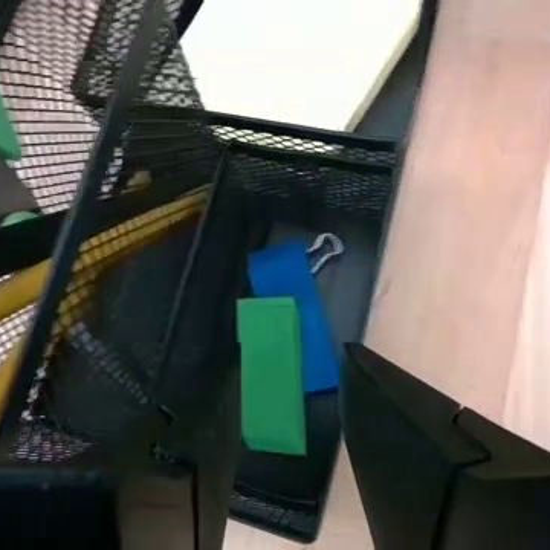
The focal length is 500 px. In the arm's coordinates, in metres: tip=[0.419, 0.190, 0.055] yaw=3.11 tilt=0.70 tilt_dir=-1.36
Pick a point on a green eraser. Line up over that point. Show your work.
Green eraser: pixel (274, 405)
Where the gripper would land: (312, 393)
Offset right in the picture ≈ -0.012 m
Offset up in the picture ≈ -0.004 m
Picture right, in the arm's axes = (cos(yaw), sin(yaw)) = (cos(3.11), sin(3.11)) = (-1.000, 0.032)
Picture up, in the arm's axes = (-sin(yaw), cos(yaw)) = (-0.032, -1.000)
Move = offset right × picture right + offset up × picture up = -0.012 × (-1.000, 0.032) + (-0.004) × (-0.032, -1.000) = (0.012, 0.004) m
Target = tip + move = (0.419, 0.190) + (0.012, 0.004) = (0.431, 0.194) m
Length of the move = √(0.012² + 0.004²) = 0.013 m
Lined up before moving (within 0.02 m)? 0.013 < 0.02, so yes
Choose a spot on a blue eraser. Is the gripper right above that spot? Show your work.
Blue eraser: pixel (280, 275)
Where the gripper would land: (312, 393)
Offset right in the picture ≈ -0.009 m
Offset up in the picture ≈ 0.040 m
Picture right, in the arm's axes = (cos(yaw), sin(yaw)) = (cos(3.11), sin(3.11)) = (-1.000, 0.032)
Picture up, in the arm's axes = (-sin(yaw), cos(yaw)) = (-0.032, -1.000)
Move = offset right × picture right + offset up × picture up = -0.009 × (-1.000, 0.032) + 0.040 × (-0.032, -1.000) = (0.008, -0.040) m
Target = tip + move = (0.419, 0.190) + (0.008, -0.040) = (0.427, 0.150) m
Length of the move = √(0.008² + (-0.040)²) = 0.041 m
Lined up (within 0.02 m)? 0.041 ≥ 0.02, so no
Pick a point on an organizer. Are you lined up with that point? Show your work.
Organizer: pixel (177, 182)
Where the gripper would land: (312, 393)
Offset right in the picture ≈ -0.032 m
Offset up in the picture ≈ 0.055 m
Picture right, in the arm's axes = (cos(yaw), sin(yaw)) = (cos(3.11), sin(3.11)) = (-1.000, 0.032)
Picture up, in the arm's axes = (-sin(yaw), cos(yaw)) = (-0.032, -1.000)
Move = offset right × picture right + offset up × picture up = -0.032 × (-1.000, 0.032) + 0.055 × (-0.032, -1.000) = (0.030, -0.056) m
Target = tip + move = (0.419, 0.190) + (0.030, -0.056) = (0.449, 0.134) m
Length of the move = √(0.030² + (-0.056)²) = 0.064 m
Lined up (within 0.02 m)? 0.064 ≥ 0.02, so no
